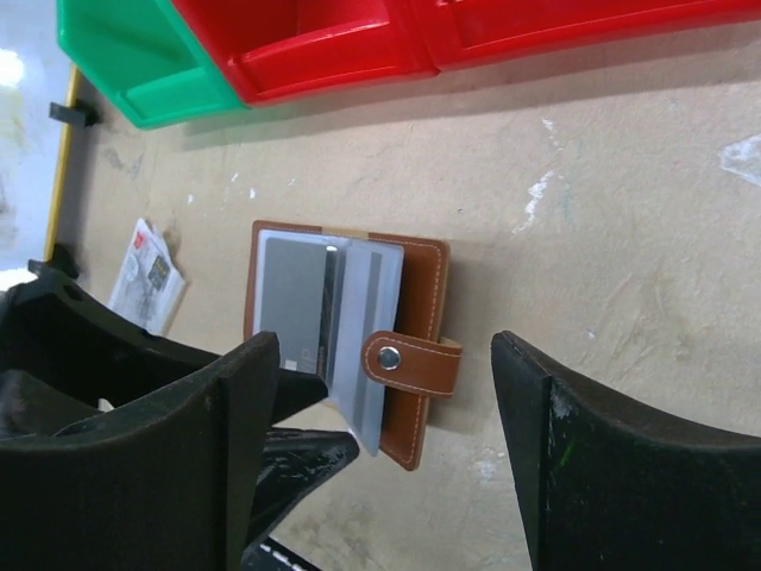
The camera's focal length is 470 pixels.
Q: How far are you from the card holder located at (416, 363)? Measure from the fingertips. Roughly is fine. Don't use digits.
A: four centimetres
